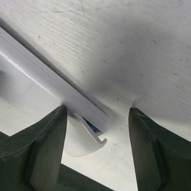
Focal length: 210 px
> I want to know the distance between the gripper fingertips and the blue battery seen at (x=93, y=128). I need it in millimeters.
21 mm
